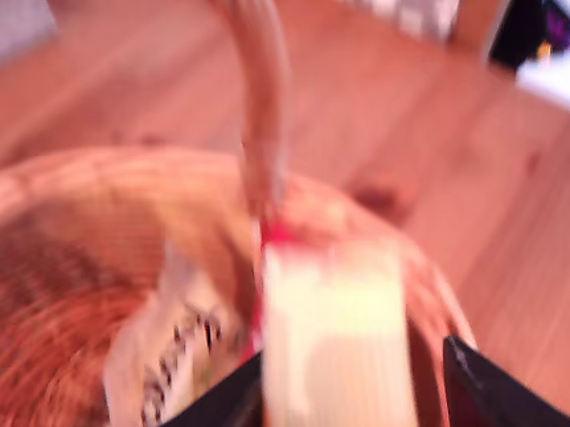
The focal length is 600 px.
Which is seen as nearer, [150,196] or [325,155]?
[150,196]

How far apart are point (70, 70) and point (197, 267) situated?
0.757 feet

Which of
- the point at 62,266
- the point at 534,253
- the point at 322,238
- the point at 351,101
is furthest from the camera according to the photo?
the point at 351,101

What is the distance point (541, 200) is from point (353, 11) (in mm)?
203

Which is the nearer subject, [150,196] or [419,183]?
[150,196]

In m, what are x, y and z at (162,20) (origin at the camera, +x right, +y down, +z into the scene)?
(-0.088, -0.140, 0.450)

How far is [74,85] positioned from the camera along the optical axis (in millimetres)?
416

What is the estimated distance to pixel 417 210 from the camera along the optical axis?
0.355m

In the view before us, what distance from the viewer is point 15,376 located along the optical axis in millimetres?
286

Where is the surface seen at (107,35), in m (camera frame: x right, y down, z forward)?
(-0.124, -0.126, 0.442)

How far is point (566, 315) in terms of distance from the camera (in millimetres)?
315

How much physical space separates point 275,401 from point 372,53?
14.37 inches

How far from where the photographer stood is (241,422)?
0.096m

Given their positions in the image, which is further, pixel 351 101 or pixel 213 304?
pixel 351 101

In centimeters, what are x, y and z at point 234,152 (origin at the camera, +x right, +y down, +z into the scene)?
(-3.1, -3.8, 38.3)

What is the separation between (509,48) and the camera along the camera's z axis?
0.476 metres

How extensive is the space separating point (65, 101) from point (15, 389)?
0.197m

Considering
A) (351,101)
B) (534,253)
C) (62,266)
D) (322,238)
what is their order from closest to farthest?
(322,238), (62,266), (534,253), (351,101)

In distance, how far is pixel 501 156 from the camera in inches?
14.78

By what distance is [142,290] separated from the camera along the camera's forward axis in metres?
0.297

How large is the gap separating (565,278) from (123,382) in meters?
0.244

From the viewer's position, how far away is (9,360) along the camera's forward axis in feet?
0.922

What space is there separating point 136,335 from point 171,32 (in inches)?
11.07
